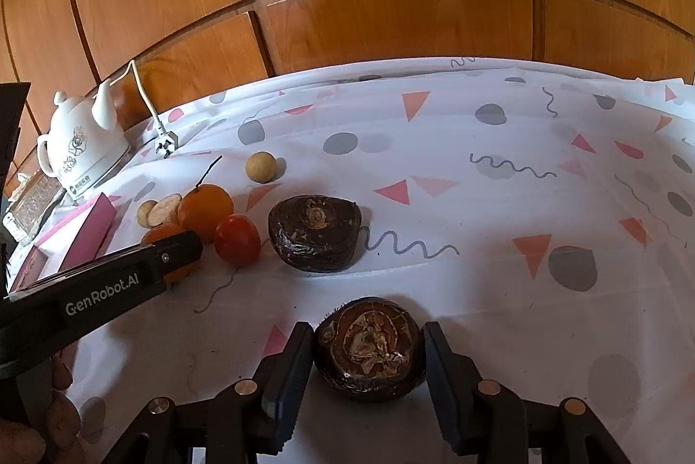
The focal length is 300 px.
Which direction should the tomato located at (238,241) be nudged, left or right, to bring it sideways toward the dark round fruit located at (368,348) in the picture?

right

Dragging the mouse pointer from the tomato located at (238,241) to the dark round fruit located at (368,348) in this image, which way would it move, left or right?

right

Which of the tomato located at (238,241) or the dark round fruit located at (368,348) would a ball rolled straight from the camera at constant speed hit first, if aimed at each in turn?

the dark round fruit

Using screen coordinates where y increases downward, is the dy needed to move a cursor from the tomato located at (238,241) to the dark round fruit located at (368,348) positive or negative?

positive

